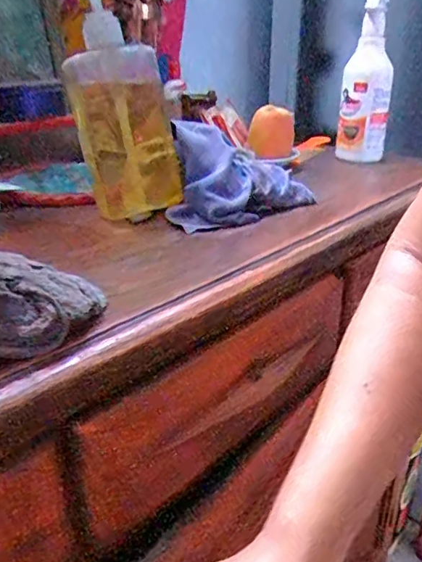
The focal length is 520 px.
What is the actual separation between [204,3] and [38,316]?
3.075 ft

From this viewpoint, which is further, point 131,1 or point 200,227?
point 131,1

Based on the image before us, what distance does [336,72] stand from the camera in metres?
1.28

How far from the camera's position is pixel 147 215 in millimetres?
541

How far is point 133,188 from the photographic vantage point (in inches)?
21.64

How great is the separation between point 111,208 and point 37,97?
295 mm

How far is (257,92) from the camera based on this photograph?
3.935ft

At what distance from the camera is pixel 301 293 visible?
0.48 m

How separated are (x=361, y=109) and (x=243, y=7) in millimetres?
513

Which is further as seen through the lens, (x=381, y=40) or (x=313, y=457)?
(x=381, y=40)

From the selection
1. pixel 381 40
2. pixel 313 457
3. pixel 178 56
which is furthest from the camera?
pixel 178 56

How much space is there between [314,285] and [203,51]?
2.467 ft

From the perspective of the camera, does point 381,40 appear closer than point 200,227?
No

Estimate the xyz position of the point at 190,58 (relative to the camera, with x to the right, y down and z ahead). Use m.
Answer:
(-0.041, -0.442, 1.046)

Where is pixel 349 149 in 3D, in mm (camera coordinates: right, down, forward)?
(202, -191, 761)

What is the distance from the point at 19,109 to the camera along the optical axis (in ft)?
2.37

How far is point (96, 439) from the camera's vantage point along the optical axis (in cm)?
33.3

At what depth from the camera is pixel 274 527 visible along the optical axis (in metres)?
0.32

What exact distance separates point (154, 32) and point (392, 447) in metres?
0.73

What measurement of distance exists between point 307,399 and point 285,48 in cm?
93.7

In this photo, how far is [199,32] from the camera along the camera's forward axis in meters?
1.05

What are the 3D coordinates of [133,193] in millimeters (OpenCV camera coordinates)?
(-81, -92, 550)

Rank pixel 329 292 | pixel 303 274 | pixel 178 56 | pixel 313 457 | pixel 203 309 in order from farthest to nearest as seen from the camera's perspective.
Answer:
pixel 178 56, pixel 329 292, pixel 303 274, pixel 203 309, pixel 313 457
